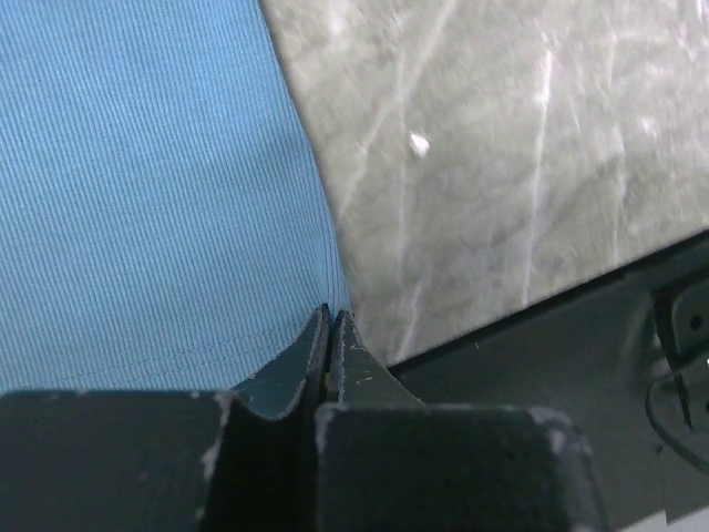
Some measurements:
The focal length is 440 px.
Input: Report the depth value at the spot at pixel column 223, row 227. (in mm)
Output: 145
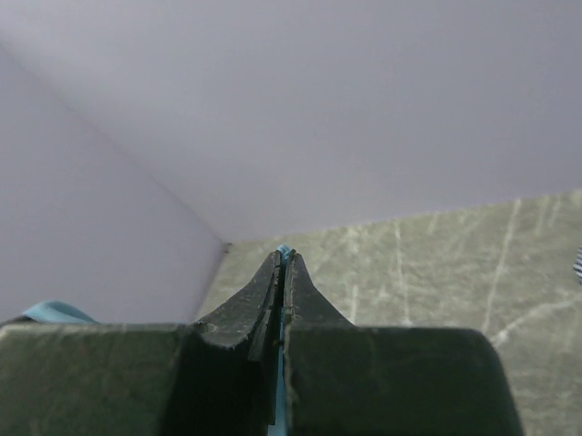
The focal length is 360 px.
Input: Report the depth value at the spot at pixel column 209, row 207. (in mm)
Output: 1034
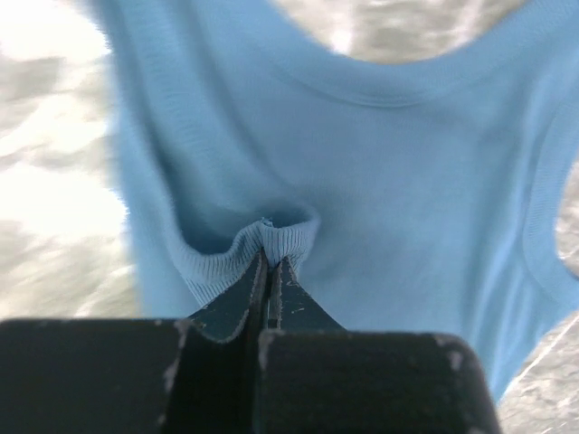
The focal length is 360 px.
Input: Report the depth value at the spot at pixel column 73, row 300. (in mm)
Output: 170
